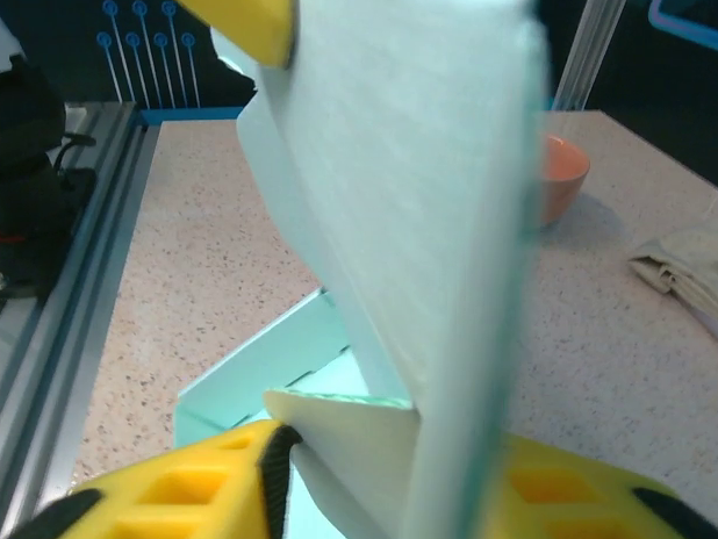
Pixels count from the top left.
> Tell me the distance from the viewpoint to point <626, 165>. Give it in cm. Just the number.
61.8
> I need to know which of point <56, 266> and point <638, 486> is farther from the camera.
point <56, 266>
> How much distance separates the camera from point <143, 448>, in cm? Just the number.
27.6
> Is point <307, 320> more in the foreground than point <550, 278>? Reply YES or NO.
YES
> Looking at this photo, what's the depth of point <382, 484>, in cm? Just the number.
7.1
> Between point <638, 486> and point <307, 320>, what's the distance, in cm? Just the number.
17.8
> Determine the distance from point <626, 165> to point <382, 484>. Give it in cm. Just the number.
67.8
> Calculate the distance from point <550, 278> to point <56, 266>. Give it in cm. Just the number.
44.1
